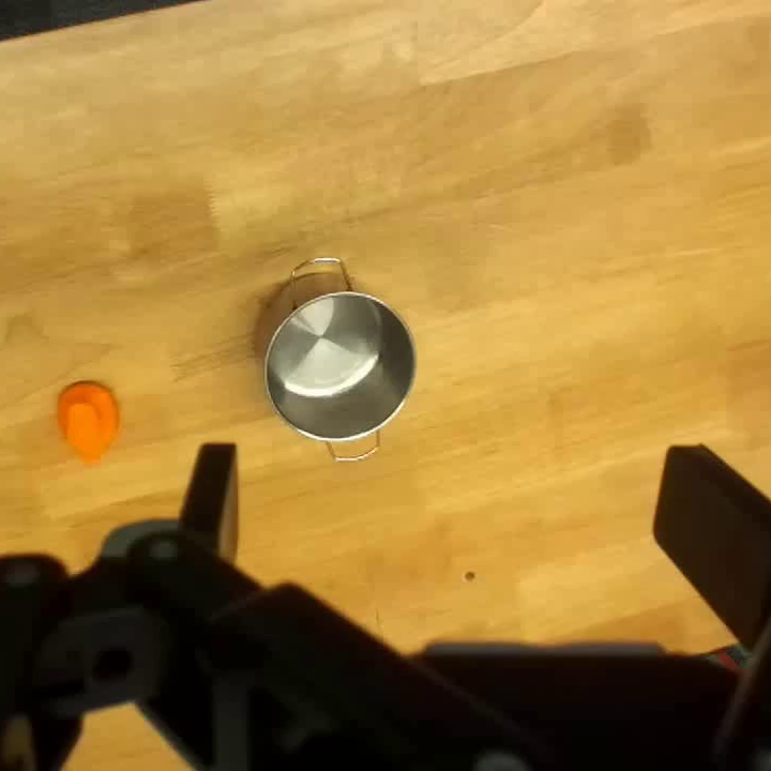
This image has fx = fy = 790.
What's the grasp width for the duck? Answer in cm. 4.0 cm
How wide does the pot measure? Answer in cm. 10.8 cm
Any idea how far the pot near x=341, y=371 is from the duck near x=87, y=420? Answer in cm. 17.2 cm
